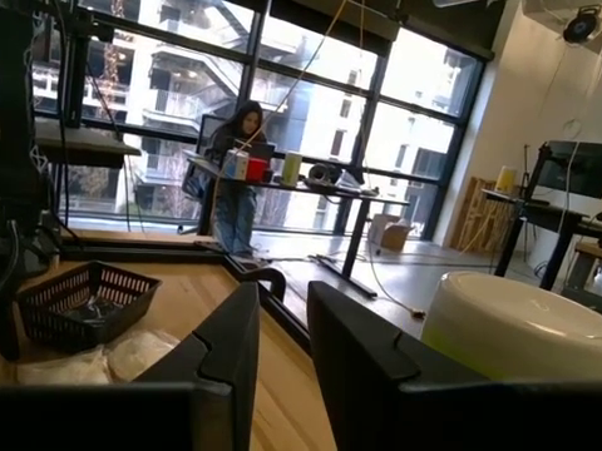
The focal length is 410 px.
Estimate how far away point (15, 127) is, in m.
0.573
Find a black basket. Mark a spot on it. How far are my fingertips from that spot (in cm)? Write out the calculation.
Where the fingertips would meet: pixel (289, 294), depth ~ 10.9 cm
Black basket: pixel (100, 288), depth ~ 57.7 cm
Ahead = object depth - fingertip depth = 57.7 - 10.9 = 46.8 cm
Right of the fingertips ~ -22.2 cm
Down from the fingertips ~ 7.1 cm
Distance = sqrt(ahead**2 + right**2 + down**2) = sqrt(46.8**2 + (-22.2)**2 + 7.1**2) = 52.3 cm
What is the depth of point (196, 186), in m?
3.064
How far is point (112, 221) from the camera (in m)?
3.386
